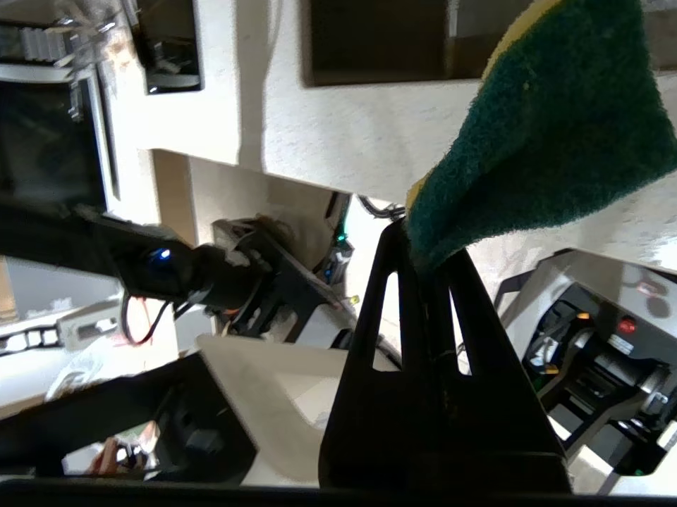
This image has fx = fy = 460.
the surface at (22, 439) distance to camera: 260 millimeters
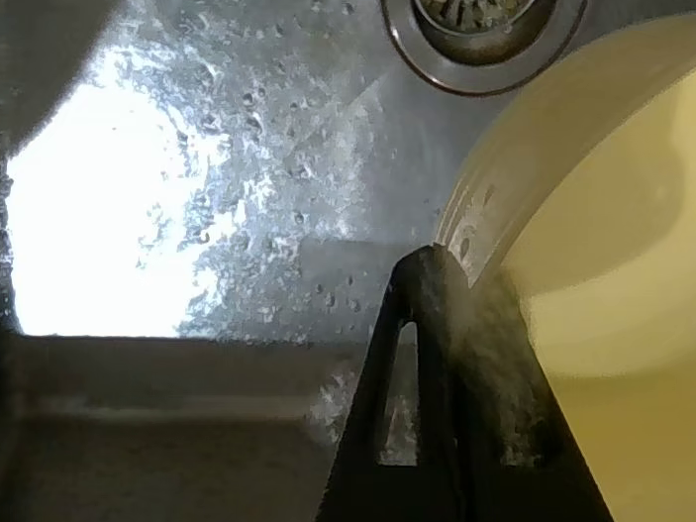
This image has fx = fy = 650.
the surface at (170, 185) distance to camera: 353 millimeters
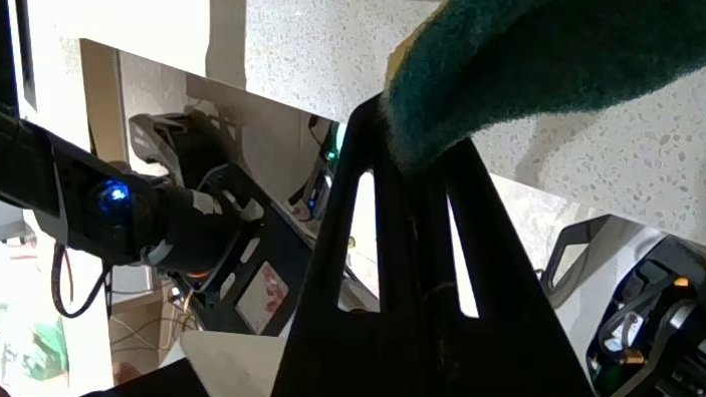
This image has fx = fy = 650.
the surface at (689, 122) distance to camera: 288 millimeters
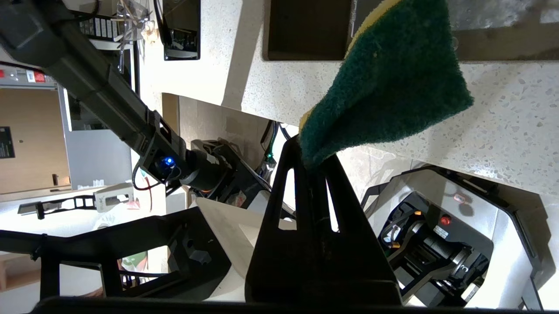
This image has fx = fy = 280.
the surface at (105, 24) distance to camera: 1111 millimeters
